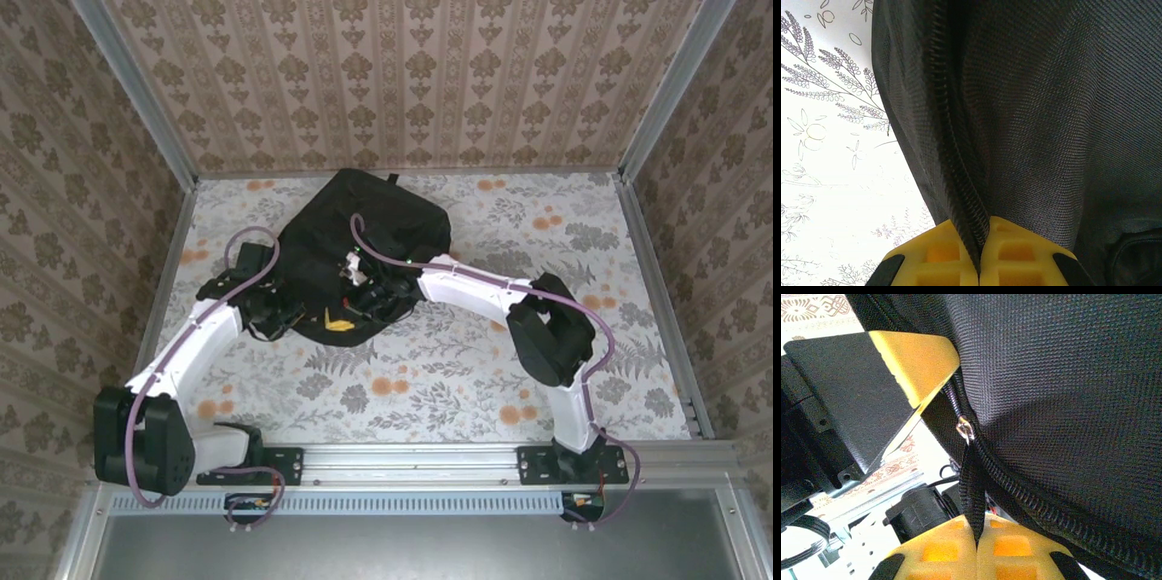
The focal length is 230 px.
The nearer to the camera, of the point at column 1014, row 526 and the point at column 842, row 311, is the point at column 1014, row 526.
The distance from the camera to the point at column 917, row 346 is 10 centimetres.
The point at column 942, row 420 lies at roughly 13 centimetres from the camera.
